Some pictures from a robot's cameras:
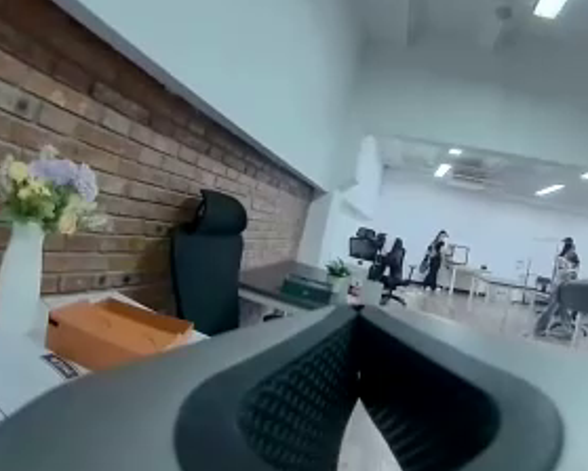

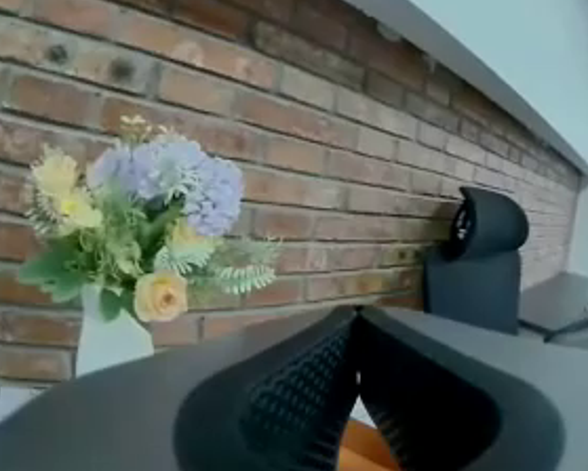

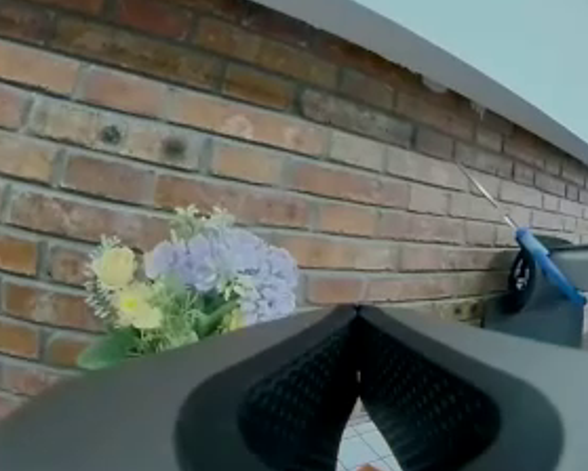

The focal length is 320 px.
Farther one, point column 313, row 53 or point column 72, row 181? point column 313, row 53
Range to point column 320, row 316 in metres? 0.11
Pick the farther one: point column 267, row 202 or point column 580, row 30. point column 580, row 30
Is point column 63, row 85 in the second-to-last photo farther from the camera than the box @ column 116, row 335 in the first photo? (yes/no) no
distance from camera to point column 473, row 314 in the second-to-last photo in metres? 0.69
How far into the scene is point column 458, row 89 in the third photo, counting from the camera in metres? 0.51
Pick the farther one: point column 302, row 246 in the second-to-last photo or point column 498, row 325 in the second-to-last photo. point column 498, row 325 in the second-to-last photo
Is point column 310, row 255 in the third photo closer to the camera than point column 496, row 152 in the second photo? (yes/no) yes
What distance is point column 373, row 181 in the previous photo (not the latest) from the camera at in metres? 0.62
